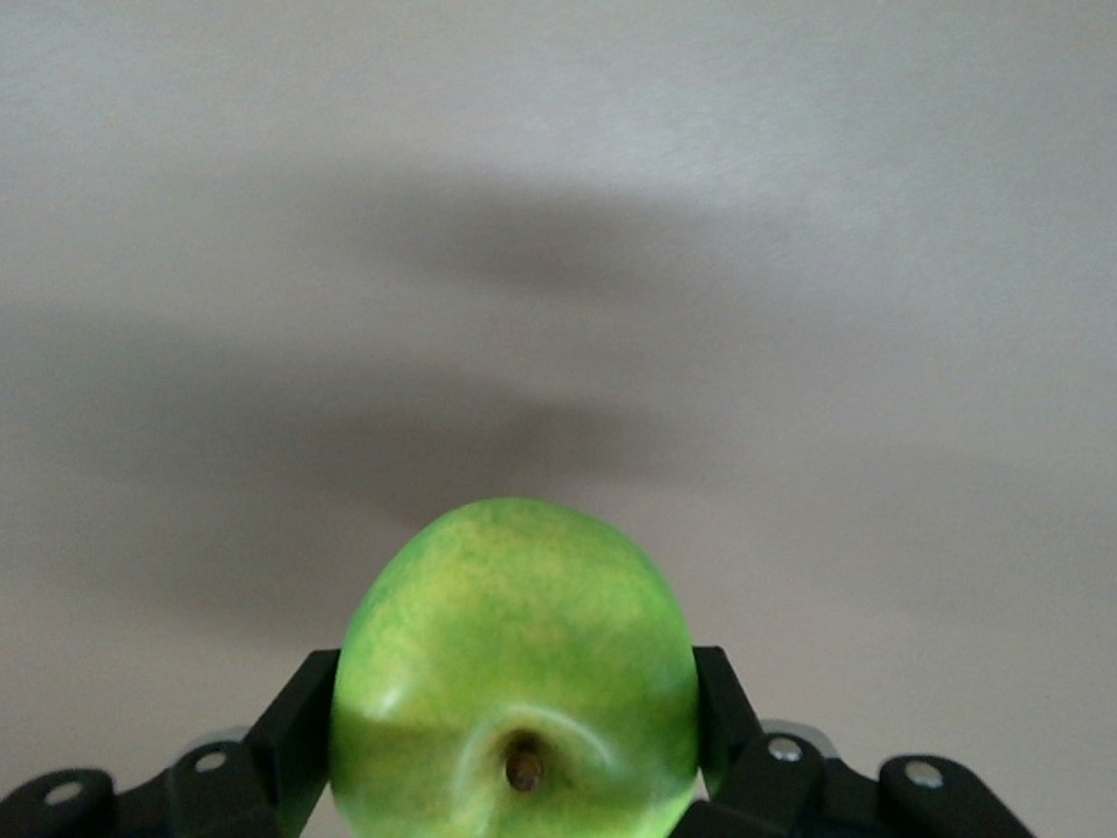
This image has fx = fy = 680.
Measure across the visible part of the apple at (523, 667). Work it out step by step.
True size ≈ 7.1 cm
Opposite edges: (339, 667), (693, 667)
Apparent size = 693 - 339 = 354 px
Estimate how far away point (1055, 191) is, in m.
0.260
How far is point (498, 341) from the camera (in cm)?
29.7
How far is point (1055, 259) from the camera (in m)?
0.268
